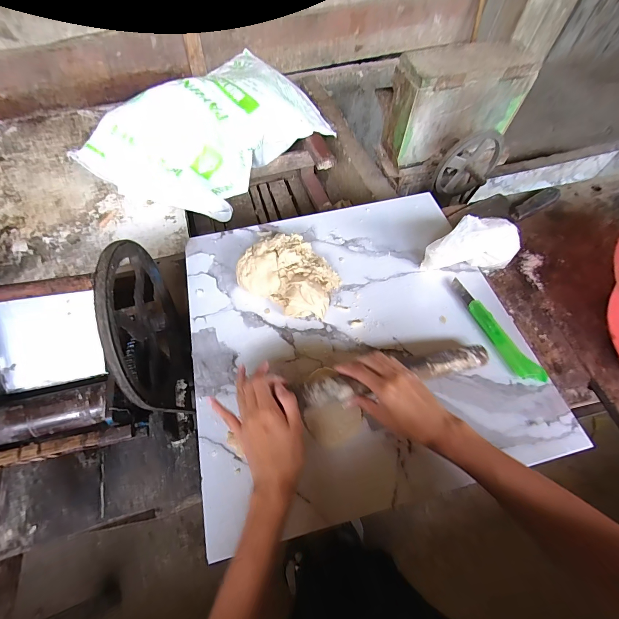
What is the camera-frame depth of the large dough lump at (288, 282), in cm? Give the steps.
Opposite edges: (242, 255), (328, 309)
Real size across the view ≈ 16.7 cm
Size in the image = √((328 - 242)² + (309 - 255)²) = 102 px
Focal length ≈ 310 px
Distance = focal length · real size / size in the image = 310 · 16.7 / 102 = 50.8 cm
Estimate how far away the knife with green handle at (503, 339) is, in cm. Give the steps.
Opposite edges: (450, 284), (544, 383)
Real size across the view ≈ 21.0 cm
Size in the image = √((544 - 450)² + (383 - 284)²) = 137 px
Distance = focal length · real size / size in the image = 310 · 21.0 / 137 = 47.5 cm
